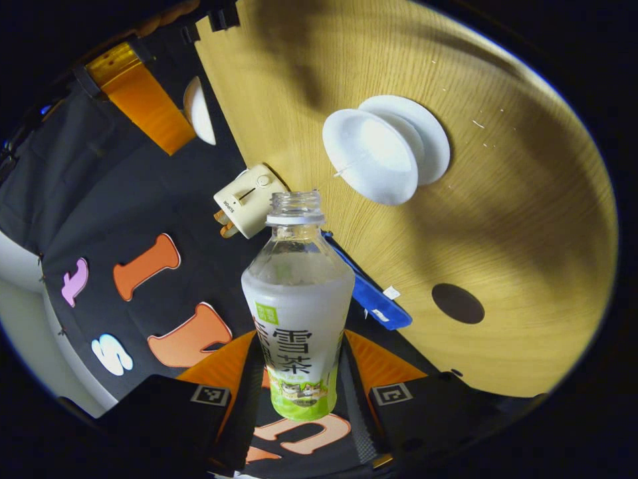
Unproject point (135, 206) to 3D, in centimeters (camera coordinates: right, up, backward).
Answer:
(-64.9, 13.9, -53.2)

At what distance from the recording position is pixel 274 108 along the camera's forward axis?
0.936 feet

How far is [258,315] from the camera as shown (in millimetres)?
93

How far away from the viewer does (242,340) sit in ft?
0.372

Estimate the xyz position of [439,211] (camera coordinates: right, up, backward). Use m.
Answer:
(0.137, 0.035, -0.208)

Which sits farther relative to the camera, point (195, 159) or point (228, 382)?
point (195, 159)

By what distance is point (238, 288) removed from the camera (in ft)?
1.704

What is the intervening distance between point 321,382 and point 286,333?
0.058m

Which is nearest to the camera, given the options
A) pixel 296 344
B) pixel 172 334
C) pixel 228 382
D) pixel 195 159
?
pixel 228 382

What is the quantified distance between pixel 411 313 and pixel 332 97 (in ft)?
1.664

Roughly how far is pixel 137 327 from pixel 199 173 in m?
0.631

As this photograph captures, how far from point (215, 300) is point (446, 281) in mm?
532

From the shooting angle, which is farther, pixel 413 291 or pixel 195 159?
pixel 195 159

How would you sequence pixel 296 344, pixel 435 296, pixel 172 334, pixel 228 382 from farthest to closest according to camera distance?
pixel 172 334
pixel 435 296
pixel 296 344
pixel 228 382

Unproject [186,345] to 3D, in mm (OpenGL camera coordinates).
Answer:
(-354, -333, -422)

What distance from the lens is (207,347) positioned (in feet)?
1.412

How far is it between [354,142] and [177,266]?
60.7 cm

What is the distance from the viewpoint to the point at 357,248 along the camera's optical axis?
1.516ft

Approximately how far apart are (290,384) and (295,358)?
0.032 meters

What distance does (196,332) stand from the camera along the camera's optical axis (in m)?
0.444

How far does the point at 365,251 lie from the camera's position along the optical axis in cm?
44.2

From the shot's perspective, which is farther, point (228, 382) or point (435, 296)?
point (435, 296)

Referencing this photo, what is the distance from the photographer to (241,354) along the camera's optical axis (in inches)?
3.78
